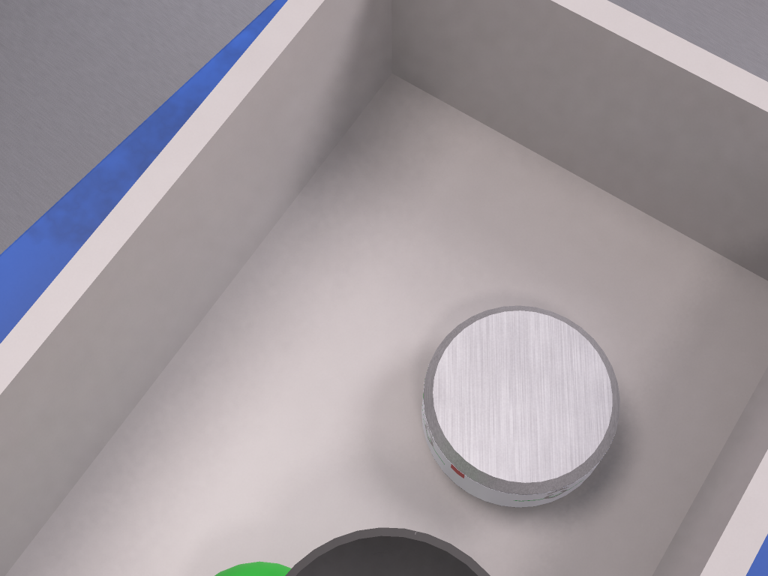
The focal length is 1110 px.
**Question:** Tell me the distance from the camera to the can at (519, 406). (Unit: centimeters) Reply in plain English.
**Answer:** Depth: 47.4 centimetres.

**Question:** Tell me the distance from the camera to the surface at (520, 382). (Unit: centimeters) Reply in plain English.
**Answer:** Depth: 47.8 centimetres.

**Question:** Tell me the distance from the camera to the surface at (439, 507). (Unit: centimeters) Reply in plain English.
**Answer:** Depth: 49.2 centimetres.

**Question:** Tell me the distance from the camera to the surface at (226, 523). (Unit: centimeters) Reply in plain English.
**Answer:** Depth: 49.0 centimetres.

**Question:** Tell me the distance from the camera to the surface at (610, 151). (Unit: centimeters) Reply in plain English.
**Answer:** Depth: 52.1 centimetres.

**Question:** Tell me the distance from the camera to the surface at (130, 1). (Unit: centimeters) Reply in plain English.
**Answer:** Depth: 165.2 centimetres.

